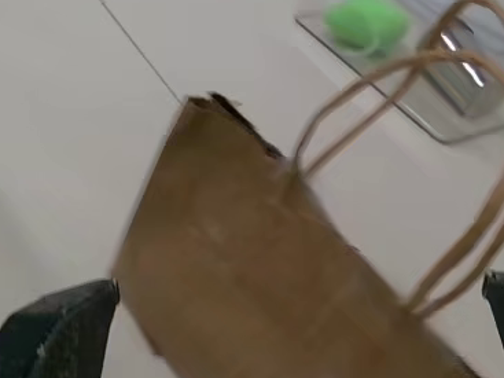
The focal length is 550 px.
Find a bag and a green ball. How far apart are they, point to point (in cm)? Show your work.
Bag: at (221, 237), depth ≈ 25.3 cm
Green ball: at (365, 24), depth ≈ 56.6 cm
Gap in the image plane ≈ 26.5 cm
Depth gap = 56.6 - 25.3 = 31.3 cm
Total distance = sqrt(gap in the image plane^2 + depth gap^2) = sqrt(26.5^2 + 31.3^2) = 41.0 cm
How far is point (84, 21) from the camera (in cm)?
49.9
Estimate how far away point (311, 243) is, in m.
0.221
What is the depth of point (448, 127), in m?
0.522
